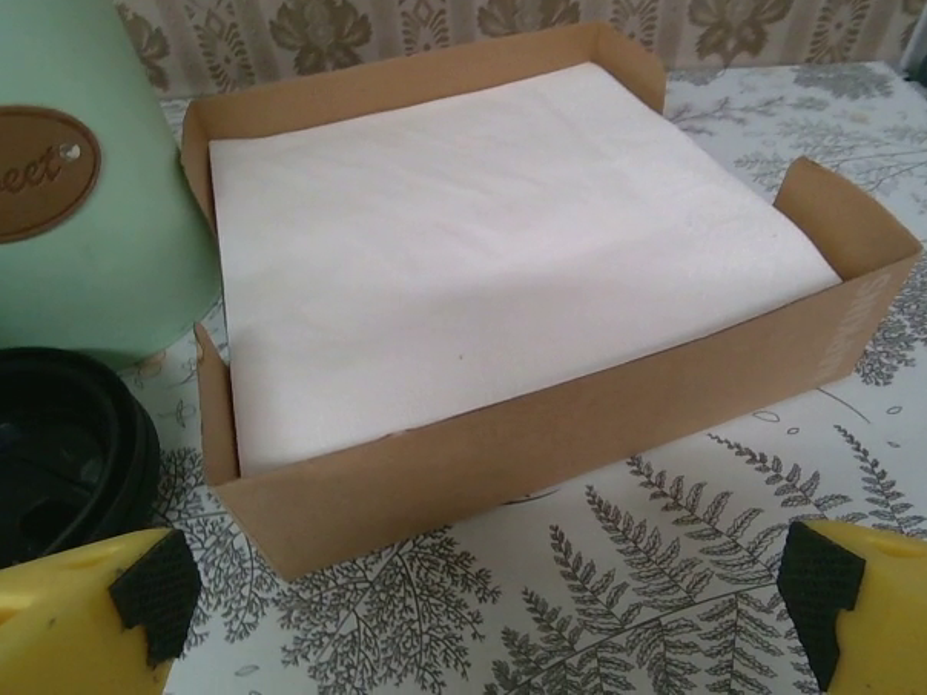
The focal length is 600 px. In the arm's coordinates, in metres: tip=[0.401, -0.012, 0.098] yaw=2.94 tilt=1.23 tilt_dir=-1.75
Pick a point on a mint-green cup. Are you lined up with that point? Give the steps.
Mint-green cup: pixel (80, 189)
Where the gripper would land if lowered vertically: below the picture
Error right in the picture ~ -0.131 m
Error up in the picture ~ 0.127 m
Picture right, in the arm's axes = (cos(yaw), sin(yaw)) = (cos(2.94), sin(2.94)) = (-0.980, 0.200)
Picture up, in the arm's axes = (-sin(yaw), cos(yaw)) = (-0.200, -0.980)
Move = error right * picture right + error up * picture up = -0.131 * (-0.980, 0.200) + 0.127 * (-0.200, -0.980) = (0.103, -0.151) m
Target = tip + move = (0.401, -0.012) + (0.103, -0.151) = (0.504, -0.163) m
Distance to move = sqrt(0.103**2 + (-0.151)**2) = 0.183 m
Lined up (within 0.02 m)? 0.183 >= 0.02, so no
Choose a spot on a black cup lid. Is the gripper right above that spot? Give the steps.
Black cup lid: pixel (49, 450)
Where the gripper would land if lowered vertically: below the picture
Error right in the picture ~ -0.140 m
Error up in the picture ~ 0.064 m
Picture right, in the arm's axes = (cos(yaw), sin(yaw)) = (cos(2.94), sin(2.94)) = (-0.980, 0.200)
Picture up, in the arm's axes = (-sin(yaw), cos(yaw)) = (-0.200, -0.980)
Move = error right * picture right + error up * picture up = -0.140 * (-0.980, 0.200) + 0.064 * (-0.200, -0.980) = (0.124, -0.091) m
Target = tip + move = (0.401, -0.012) + (0.124, -0.091) = (0.525, -0.103) m
Distance to move = sqrt(0.124**2 + (-0.091)**2) = 0.154 m
Lined up (within 0.02 m)? 0.154 >= 0.02, so no
